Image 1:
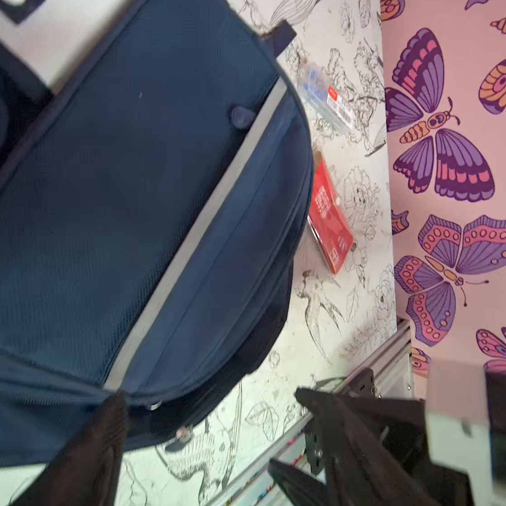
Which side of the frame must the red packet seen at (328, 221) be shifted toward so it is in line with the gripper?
left
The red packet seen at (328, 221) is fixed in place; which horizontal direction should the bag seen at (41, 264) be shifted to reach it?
right
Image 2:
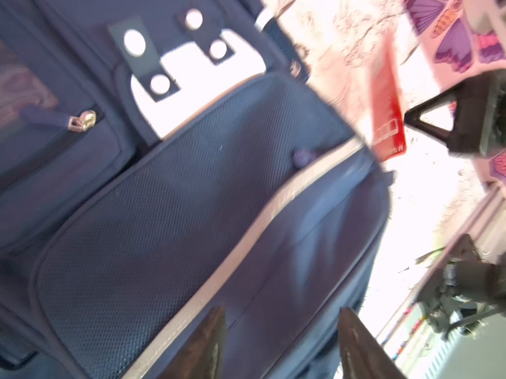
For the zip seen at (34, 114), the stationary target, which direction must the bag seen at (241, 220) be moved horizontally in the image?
left
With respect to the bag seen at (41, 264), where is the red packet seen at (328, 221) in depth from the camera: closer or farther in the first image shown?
farther
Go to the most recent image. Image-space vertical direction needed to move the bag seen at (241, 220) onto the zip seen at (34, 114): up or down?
up
